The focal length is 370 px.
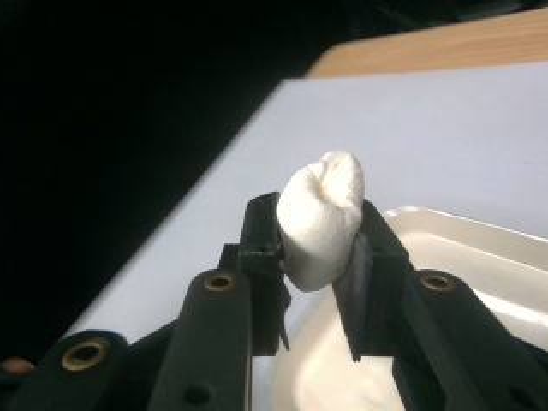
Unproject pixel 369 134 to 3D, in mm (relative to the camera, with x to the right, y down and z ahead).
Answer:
(86, -65, 340)

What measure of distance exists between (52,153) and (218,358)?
0.869 metres

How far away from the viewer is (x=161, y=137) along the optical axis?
2.751 feet

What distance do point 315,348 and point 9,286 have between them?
2.811 ft

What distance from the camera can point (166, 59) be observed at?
0.815 meters

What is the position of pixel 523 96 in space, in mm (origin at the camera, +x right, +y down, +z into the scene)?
(175, -76, 261)

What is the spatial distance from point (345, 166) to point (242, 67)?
85.5 centimetres

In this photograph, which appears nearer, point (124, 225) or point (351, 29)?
point (124, 225)

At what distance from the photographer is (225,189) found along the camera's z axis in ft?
1.440

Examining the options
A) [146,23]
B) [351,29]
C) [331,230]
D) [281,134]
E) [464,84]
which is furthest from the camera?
[351,29]

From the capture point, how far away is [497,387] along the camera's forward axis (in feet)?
0.156

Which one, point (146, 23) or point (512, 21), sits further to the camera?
point (146, 23)

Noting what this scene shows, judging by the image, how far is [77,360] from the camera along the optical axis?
5.6 cm

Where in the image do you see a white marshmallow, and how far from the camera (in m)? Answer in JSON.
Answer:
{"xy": [324, 220], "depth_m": 0.087}

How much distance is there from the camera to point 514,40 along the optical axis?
32.7 cm

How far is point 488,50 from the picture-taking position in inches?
13.33

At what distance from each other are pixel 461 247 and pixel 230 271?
0.185 m

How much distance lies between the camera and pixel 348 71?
0.469 m
